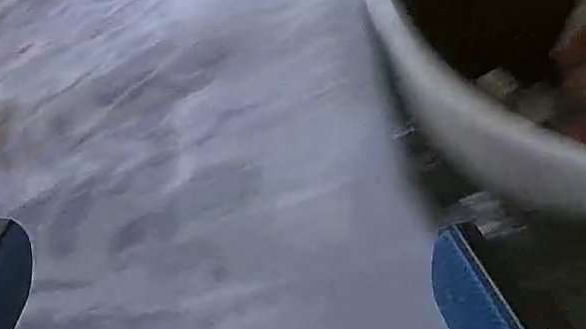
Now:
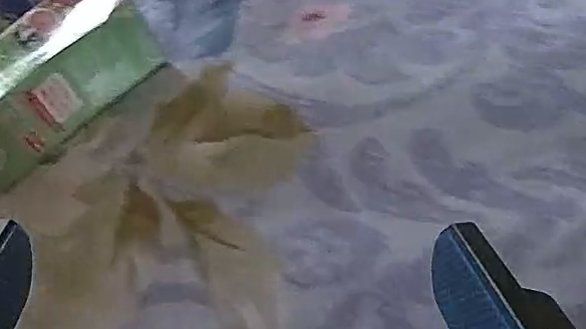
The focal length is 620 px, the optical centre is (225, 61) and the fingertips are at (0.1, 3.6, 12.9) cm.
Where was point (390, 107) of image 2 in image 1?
[43, 103]
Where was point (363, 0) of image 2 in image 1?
[56, 32]
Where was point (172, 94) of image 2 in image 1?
out of view
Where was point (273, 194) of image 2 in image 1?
out of view
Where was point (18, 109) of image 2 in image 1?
out of view
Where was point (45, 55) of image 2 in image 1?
out of view
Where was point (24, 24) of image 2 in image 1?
out of view
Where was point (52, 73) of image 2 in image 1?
out of view
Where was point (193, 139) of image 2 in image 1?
out of view
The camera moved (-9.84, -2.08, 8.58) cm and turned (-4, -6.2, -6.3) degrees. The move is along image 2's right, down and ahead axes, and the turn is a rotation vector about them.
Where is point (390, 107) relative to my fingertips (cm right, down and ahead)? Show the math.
Match in image 1: (43, 103)
Lens distortion: small
Corrected for the turn = (43, 103) rotated by (4, 6.2, 6.3) degrees = (113, 43)
Disparity in x = 113 − 390 = -277 px
Pixels from centre = 113 − 225 = -112 px
Depth = (focal length × move right − pixels from centre × move ahead) / disparity = (620 × (-9.84) − (-112) × 8.58) / (-277) = (-6100.8 − (-960.96)) / (-277) = -5139.84 / (-277) = 18.6 cm
Right of the camera ≈ 5.1 cm
Down from the camera ≈ 1.4 cm
Offset = (right, down, depth) − fingertips = (5.1, 1.4, 18.6) − (0.1, 3.6, 12.9) = (5.0, -2.2, 5.7) cm
Between the fingers? no
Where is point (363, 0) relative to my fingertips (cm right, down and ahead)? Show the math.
Match in image 1: (56, 32)
Lens distortion: small
Corrected for the turn = (56, 32) rotated by (4, 6.2, 6.3) degrees = (132, -25)
Disparity in x = 132 − 363 = -231 px
Pixels from centre = 132 − 225 = -93 px
Depth = (focal length × move right − pixels from centre × move ahead) / disparity = (620 × (-9.84) − (-93) × 8.58) / (-231) = (-6100.8 − (-797.94)) / (-231) = -5302.86 / (-231) = 23.0 cm
Right of the camera = (x − centre x) × depth / focal length = (363 − 225) × 23.0 / 620 = 5.1 cm
Down from the camera = (y − centre y) × depth / focal length = (0 − 61) × 23.0 / 620 = -2.3 cm
Offset = (right, down, depth) − fingertips = (5.1, -2.3, 23.0) − (0.1, 3.6, 12.9) = (5.0, -5.9, 10.1) cm
Between the fingers? no
